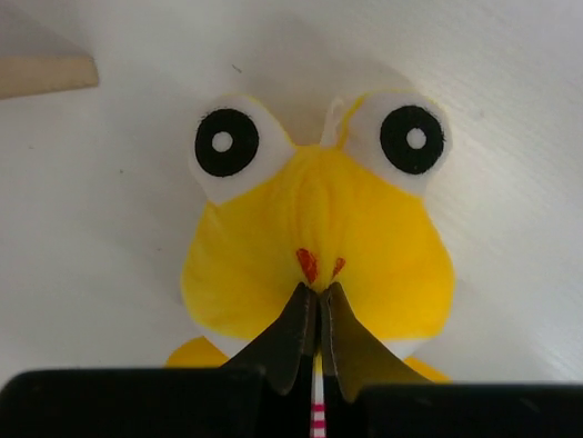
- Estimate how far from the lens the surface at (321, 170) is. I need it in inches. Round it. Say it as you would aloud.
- six inches
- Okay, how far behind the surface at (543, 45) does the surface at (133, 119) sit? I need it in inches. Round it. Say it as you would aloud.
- two inches
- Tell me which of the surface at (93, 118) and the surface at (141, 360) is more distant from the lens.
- the surface at (141, 360)
